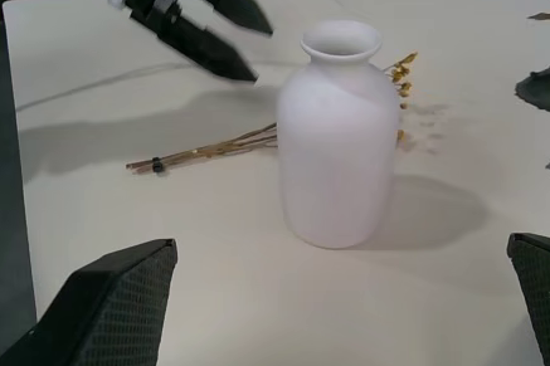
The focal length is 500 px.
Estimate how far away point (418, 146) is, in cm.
41.6
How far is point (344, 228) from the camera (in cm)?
32.6
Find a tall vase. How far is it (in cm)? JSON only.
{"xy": [340, 103], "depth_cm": 27.4}
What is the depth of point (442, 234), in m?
0.349
